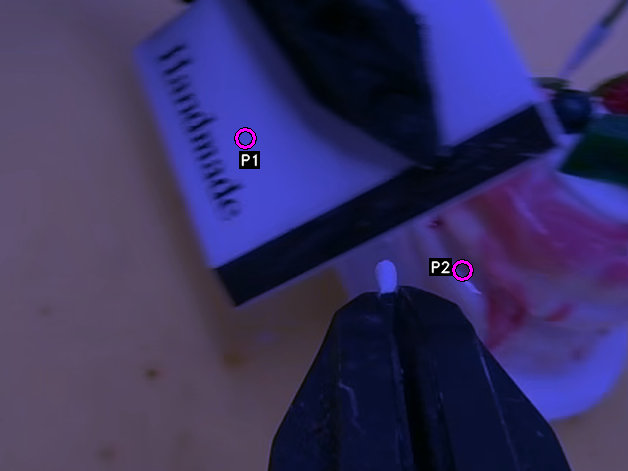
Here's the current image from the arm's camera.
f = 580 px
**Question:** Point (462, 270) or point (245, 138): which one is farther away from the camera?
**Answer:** Point (462, 270).

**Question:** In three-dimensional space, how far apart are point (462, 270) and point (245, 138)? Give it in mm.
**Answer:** About 80 mm.

